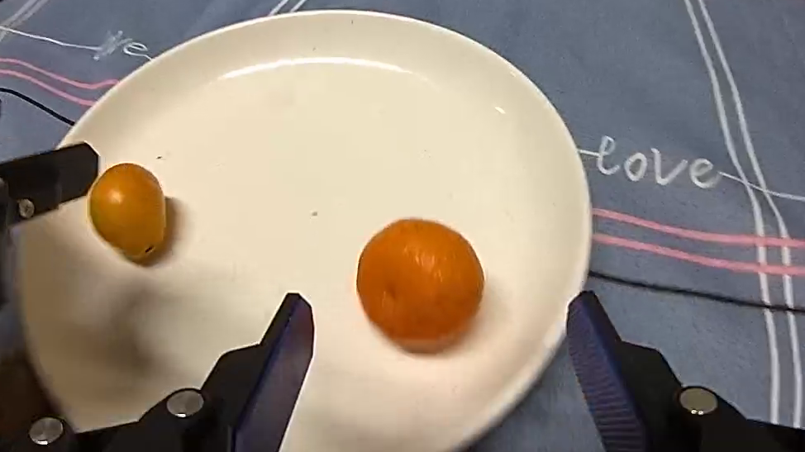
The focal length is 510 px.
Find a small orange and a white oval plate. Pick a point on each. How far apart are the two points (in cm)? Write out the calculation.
Small orange: pixel (419, 273), depth: about 16.0 cm
White oval plate: pixel (291, 135), depth: about 25.6 cm
Gap in the image plane: about 8.8 cm
Depth gap = 25.6 - 16.0 = 9.6 cm
Straight-line distance = sqrt(gap in the image plane^2 + depth gap^2) = sqrt(8.8^2 + 9.6^2) = 13.0 cm
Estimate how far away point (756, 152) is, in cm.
25.3
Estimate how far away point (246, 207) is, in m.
0.225
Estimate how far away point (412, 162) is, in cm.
24.3
